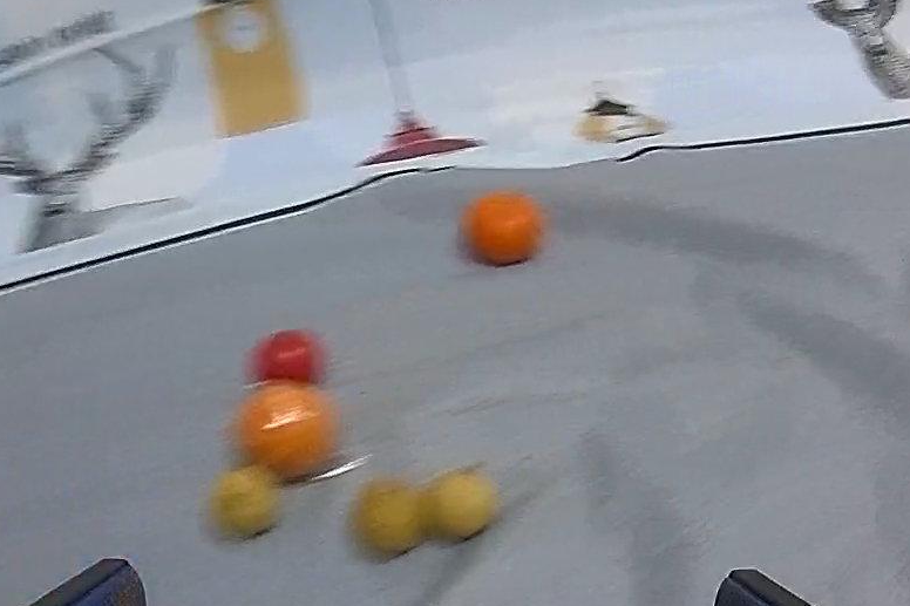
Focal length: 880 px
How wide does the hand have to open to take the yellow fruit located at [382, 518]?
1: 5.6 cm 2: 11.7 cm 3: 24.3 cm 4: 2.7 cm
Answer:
4
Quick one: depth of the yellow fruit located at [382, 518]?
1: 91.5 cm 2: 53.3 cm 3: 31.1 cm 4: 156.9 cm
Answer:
3
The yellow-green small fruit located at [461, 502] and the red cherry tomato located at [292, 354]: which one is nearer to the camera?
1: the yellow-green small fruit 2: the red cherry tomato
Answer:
1
